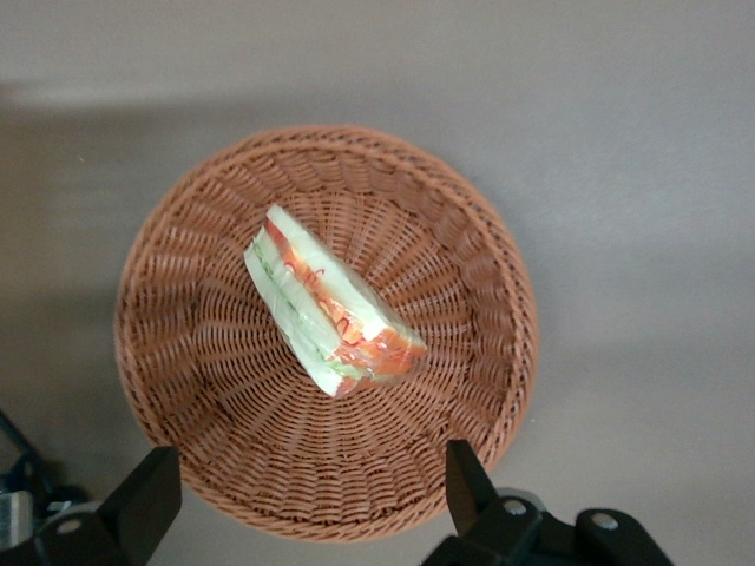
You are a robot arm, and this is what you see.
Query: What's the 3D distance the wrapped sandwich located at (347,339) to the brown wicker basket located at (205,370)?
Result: Approx. 7.1 in
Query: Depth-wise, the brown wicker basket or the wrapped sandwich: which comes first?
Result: The wrapped sandwich
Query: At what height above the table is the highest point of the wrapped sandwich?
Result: Approx. 5.3 in
